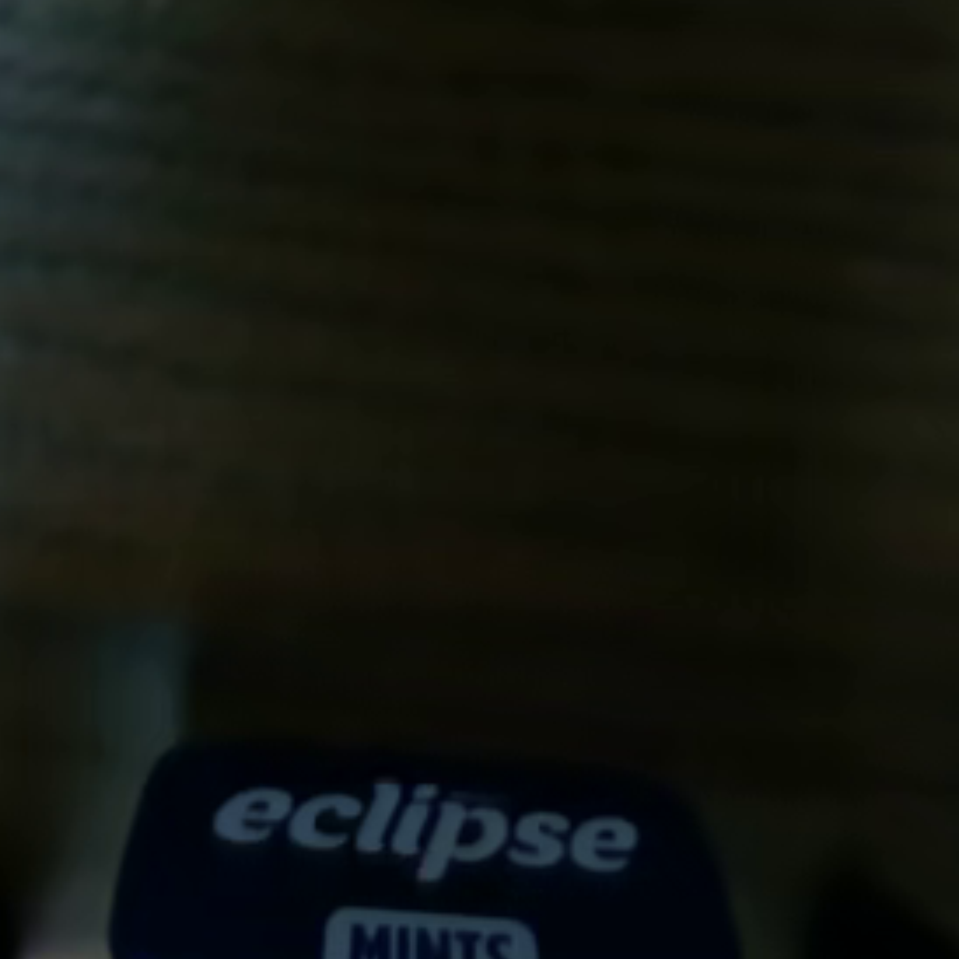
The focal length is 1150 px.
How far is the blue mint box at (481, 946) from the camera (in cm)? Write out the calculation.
True size ≈ 3.9 cm
Opposite edges: (113, 946), (736, 946)
Apparent size = 736 - 113 = 623 px
Distance = focal length × true size / apparent size = 1150 × 3.9 / 623 = 7.2 cm
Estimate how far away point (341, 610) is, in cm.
8.0
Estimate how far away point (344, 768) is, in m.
0.08
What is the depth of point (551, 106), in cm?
6.4
